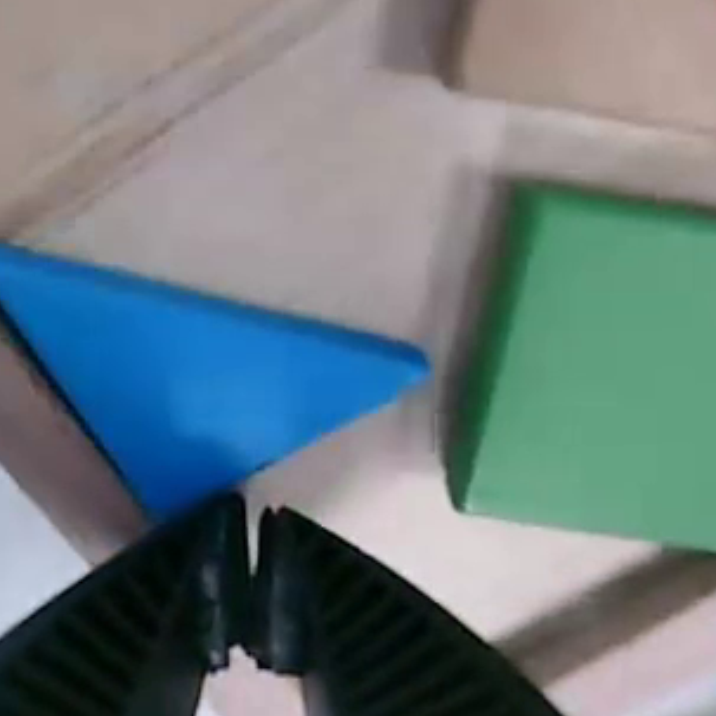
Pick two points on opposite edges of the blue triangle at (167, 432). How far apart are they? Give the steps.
Real size ≈ 2.8 cm
Edges: (147, 513), (203, 293)
Size in the image = √((203 - 147)² + (513 - 293)²) = 227 px
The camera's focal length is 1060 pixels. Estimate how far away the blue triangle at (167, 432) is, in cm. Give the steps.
Distance = focal length · real size / size in the image = 1060 · 2.8 / 227 = 13.1 cm
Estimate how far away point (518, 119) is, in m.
0.115
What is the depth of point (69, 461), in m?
0.128
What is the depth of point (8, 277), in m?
0.118
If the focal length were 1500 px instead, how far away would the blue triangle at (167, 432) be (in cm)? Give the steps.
Distance = focal length · real size / size in the image = 1500 · 2.8 / 227 = 18.5 cm
